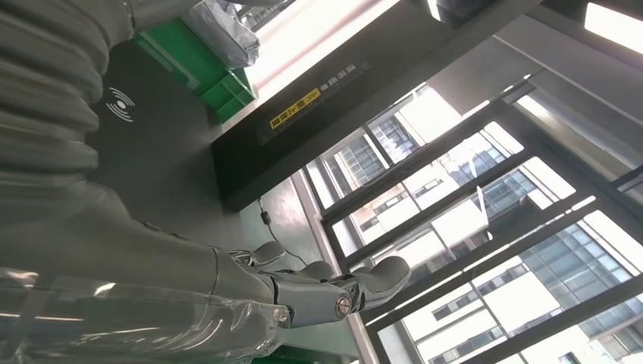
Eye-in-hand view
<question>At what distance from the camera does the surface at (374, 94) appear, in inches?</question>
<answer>It's about 17.4 inches away.</answer>
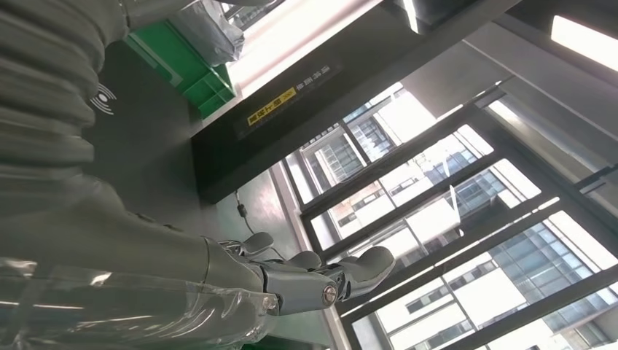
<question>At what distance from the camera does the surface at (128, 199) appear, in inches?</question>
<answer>It's about 13.9 inches away.</answer>
